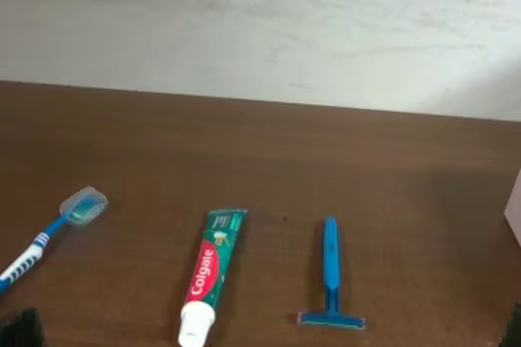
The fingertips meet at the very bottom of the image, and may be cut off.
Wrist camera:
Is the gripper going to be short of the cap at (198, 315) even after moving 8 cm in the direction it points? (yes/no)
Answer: Yes.
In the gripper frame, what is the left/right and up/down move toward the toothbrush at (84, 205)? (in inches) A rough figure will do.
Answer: Left 6 in, then down 5 in.
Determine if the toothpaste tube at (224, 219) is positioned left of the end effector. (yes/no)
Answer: Yes.
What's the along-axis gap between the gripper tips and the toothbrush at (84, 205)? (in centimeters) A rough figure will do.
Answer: 26 cm.
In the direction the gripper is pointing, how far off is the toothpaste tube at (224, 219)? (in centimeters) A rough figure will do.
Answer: 25 cm.
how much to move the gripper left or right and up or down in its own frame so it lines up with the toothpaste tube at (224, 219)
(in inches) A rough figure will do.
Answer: Left 2 in, then down 5 in.
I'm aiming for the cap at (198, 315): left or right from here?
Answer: Left.
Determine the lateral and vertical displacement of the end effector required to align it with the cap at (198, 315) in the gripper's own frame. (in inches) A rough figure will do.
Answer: Left 2 in, then down 5 in.
